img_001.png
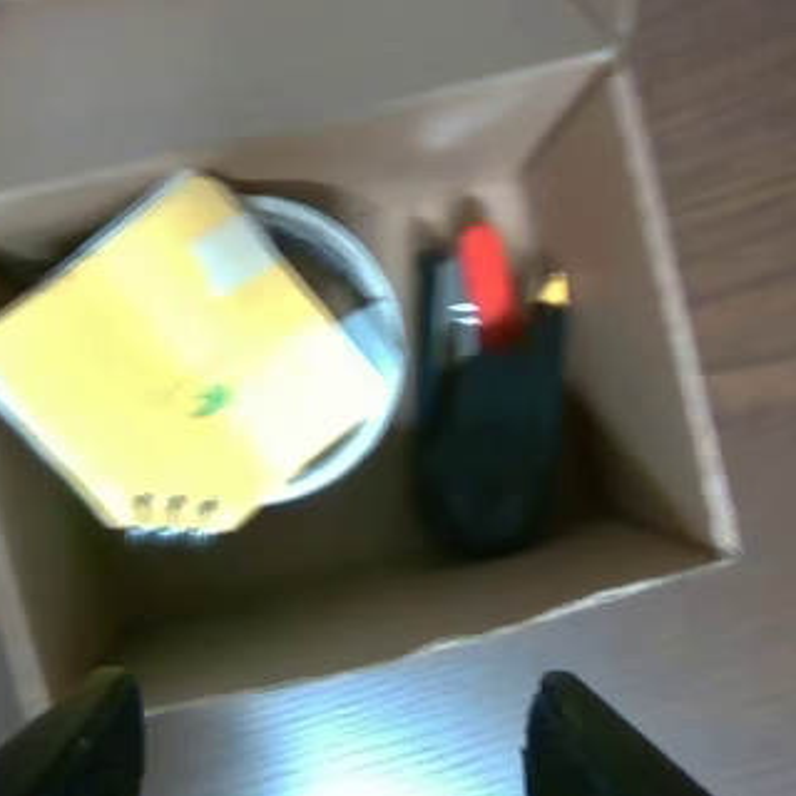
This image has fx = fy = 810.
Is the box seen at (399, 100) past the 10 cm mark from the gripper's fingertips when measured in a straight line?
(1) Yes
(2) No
1
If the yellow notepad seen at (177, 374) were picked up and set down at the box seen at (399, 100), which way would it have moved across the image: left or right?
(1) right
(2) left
1
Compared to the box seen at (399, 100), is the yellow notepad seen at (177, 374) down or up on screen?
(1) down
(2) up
1
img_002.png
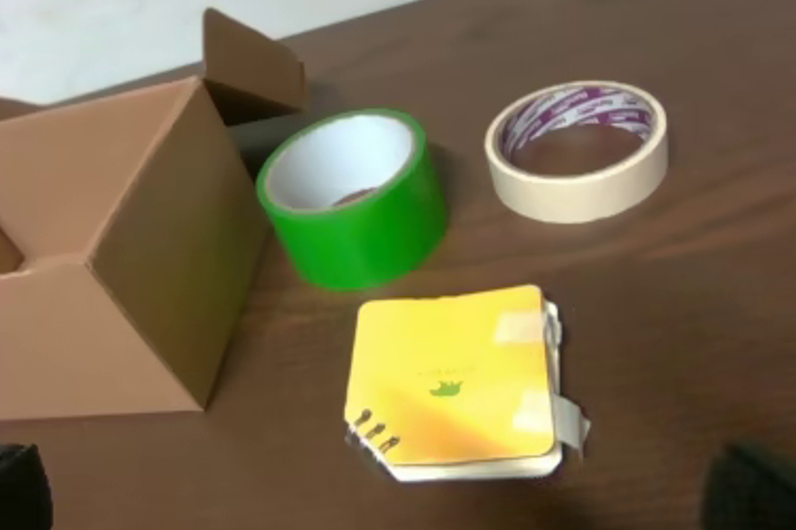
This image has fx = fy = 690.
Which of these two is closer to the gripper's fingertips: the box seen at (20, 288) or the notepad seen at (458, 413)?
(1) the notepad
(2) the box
1
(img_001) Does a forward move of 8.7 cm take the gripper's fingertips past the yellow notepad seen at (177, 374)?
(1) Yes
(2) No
2
